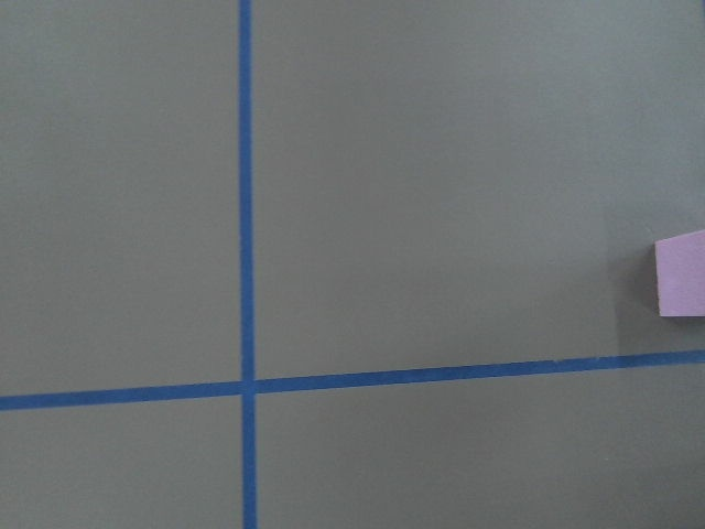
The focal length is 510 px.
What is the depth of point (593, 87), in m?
0.43
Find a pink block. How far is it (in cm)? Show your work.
Location: (679, 254)
Endpoints: (680, 236), (680, 315)
Size in pixels = 315 - 236 = 79 px
True size ≈ 6.0 cm
Distance = focal length · true size / size in pixels = 510 · 6.0 / 79 = 38.7 cm
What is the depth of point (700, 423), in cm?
39.7
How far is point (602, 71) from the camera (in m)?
0.43
